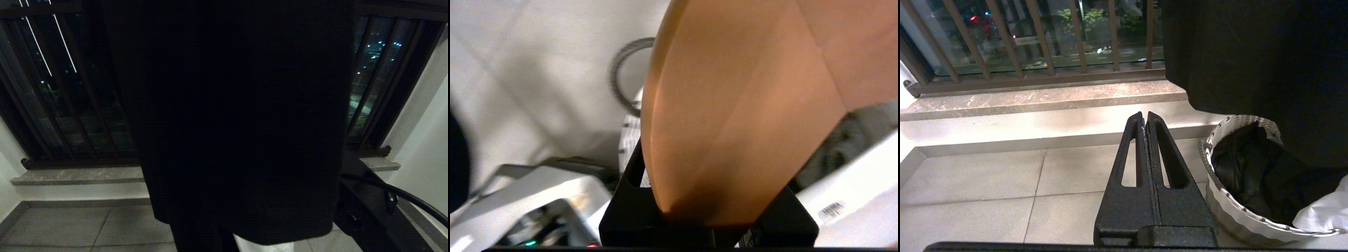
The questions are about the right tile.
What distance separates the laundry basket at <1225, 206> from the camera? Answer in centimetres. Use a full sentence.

The range from the camera to the laundry basket at <1225, 206> is 54.3 centimetres.

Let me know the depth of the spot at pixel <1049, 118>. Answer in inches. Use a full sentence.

From the lens, the spot at pixel <1049, 118> is about 37.0 inches away.

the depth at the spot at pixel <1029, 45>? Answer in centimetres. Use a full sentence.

In this image, the depth of the spot at pixel <1029, 45> is roughly 83.3 centimetres.

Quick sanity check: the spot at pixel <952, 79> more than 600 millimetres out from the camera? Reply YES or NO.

YES

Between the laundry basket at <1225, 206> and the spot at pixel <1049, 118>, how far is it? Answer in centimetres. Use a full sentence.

The Euclidean distance from the spot at pixel <1049, 118> to the laundry basket at <1225, 206> measures 71.3 centimetres.

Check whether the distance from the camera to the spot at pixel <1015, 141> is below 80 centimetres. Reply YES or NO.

NO

